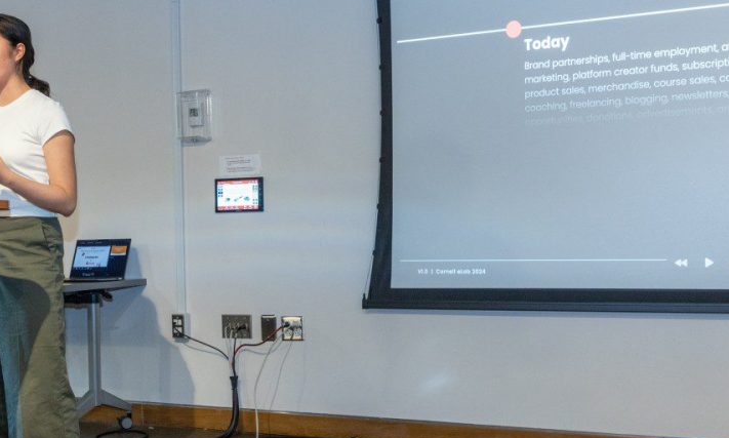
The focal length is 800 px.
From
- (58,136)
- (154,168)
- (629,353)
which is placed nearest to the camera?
(58,136)

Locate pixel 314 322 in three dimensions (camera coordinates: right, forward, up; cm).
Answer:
(-22, 353, -45)

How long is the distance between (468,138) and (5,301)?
6.15 feet

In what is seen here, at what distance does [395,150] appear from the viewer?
338 centimetres

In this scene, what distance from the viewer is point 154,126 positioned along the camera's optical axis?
148 inches

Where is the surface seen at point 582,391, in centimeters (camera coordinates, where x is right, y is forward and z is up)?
(84, 318, -66)

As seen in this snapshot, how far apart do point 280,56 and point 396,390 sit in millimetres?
1538

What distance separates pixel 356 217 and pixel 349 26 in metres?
0.83

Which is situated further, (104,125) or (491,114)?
(104,125)

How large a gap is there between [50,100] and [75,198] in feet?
1.05

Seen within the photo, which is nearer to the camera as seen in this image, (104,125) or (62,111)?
(62,111)

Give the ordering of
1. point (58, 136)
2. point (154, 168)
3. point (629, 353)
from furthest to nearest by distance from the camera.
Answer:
point (154, 168)
point (629, 353)
point (58, 136)

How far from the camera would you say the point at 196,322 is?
372cm

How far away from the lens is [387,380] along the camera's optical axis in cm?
342

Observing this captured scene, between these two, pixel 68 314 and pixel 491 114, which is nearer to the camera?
pixel 491 114

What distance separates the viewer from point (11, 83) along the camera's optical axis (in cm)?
230

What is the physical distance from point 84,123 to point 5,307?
1906mm

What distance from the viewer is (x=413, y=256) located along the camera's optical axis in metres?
3.34

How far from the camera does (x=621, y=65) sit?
308cm

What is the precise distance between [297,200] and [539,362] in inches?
47.9

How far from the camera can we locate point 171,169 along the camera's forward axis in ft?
12.3

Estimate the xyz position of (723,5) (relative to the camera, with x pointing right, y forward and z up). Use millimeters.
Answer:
(1297, 2975, 774)

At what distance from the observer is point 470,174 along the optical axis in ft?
10.7
